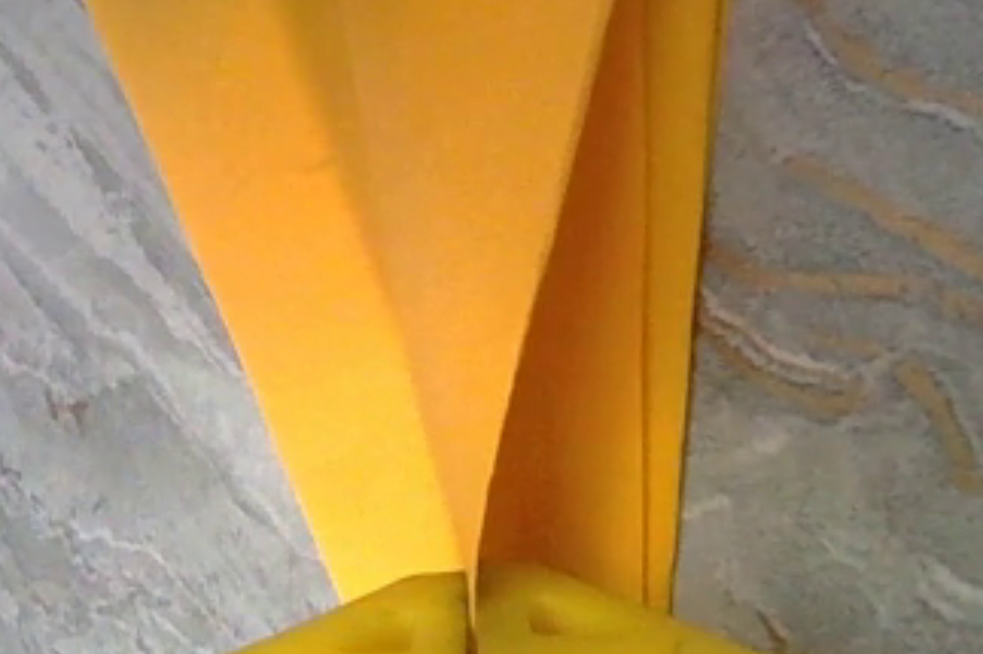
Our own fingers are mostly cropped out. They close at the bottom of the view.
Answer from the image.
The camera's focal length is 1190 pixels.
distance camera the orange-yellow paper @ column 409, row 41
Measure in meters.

0.100 metres.

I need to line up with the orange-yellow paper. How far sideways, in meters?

Left 0.006 metres.

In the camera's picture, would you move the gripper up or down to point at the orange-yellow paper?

Up.

